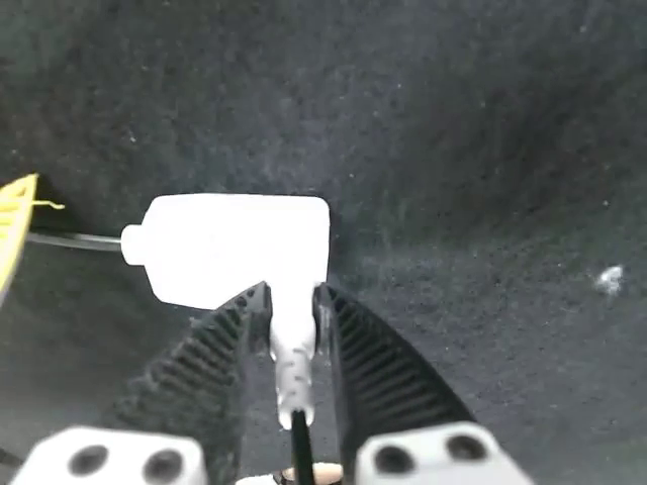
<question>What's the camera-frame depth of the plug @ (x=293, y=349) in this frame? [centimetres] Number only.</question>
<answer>11.4</answer>
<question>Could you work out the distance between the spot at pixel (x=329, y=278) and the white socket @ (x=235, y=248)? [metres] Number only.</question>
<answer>0.034</answer>
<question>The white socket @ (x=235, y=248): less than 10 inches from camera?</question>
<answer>Yes</answer>
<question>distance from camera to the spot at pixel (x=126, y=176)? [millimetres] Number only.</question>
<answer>125</answer>
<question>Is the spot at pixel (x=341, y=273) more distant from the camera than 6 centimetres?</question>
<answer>Yes</answer>
